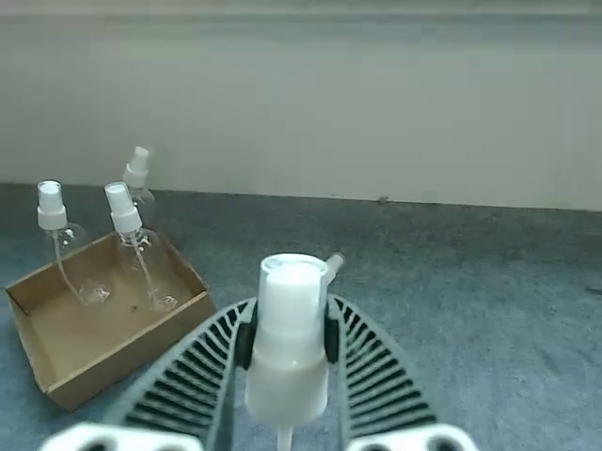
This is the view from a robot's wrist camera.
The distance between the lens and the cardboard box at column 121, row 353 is 37.5 centimetres.
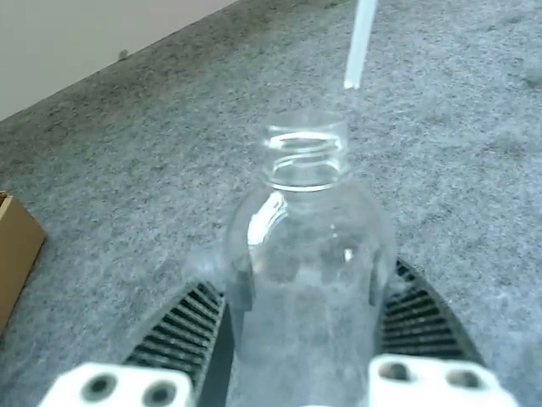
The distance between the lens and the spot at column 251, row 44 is 42.0 centimetres.
